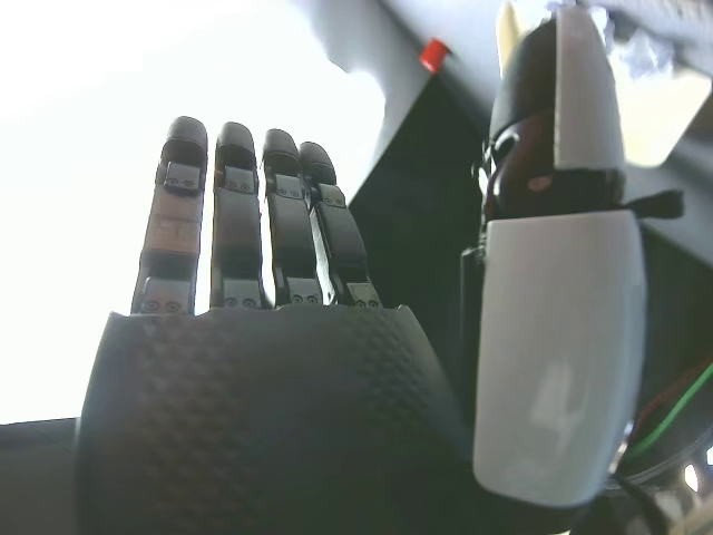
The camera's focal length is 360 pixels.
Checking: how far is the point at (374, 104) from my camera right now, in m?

0.557

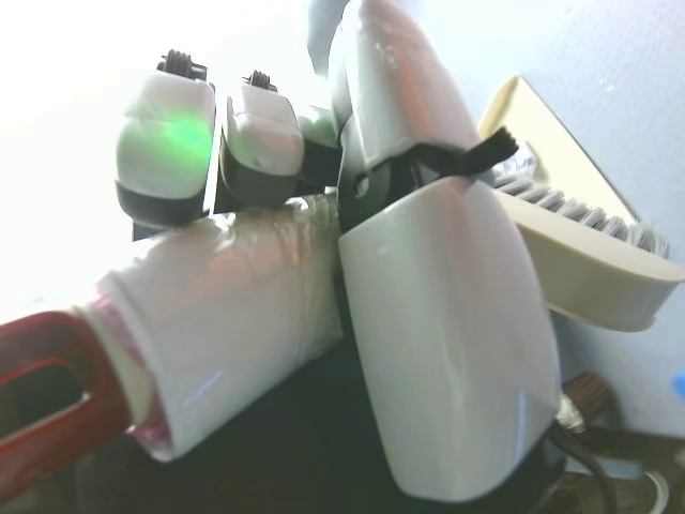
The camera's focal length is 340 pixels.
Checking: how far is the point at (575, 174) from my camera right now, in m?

0.276

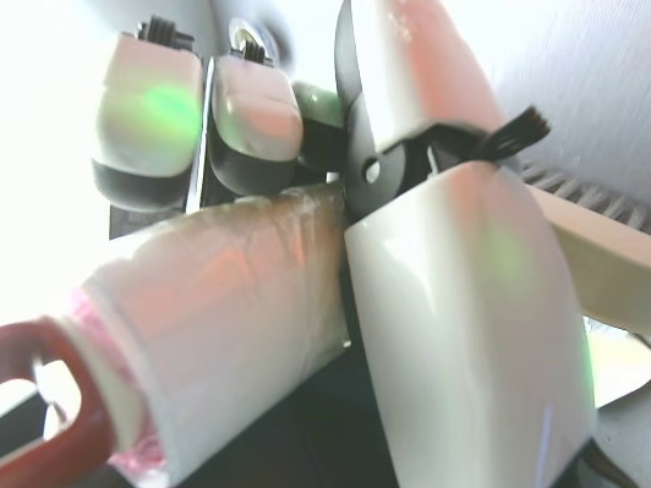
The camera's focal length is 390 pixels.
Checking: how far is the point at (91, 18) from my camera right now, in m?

0.328

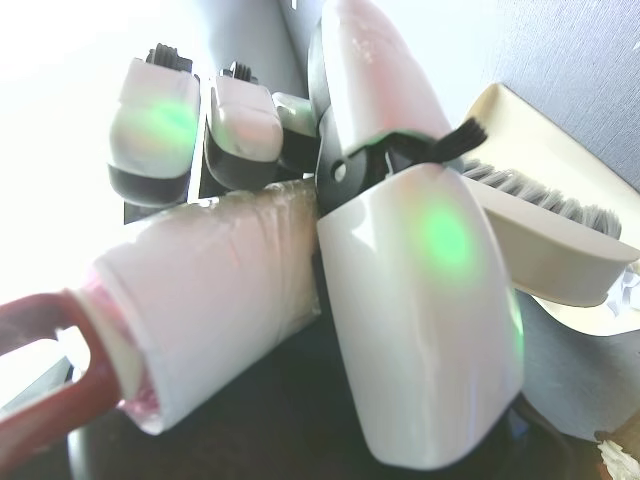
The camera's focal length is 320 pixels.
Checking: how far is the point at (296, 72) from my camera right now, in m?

0.390

